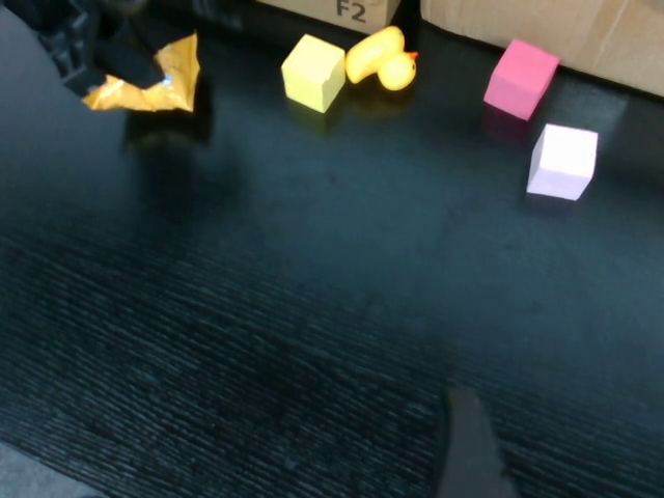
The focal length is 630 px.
**Question:** Compared to 3 centimetres, is the yellow cube at (311, 72) wider?
**Answer:** Yes

**Question:** From where this photo was taken, how far away is the yellow cube at (311, 72) in cm?
**Answer:** Depth: 48.6 centimetres.

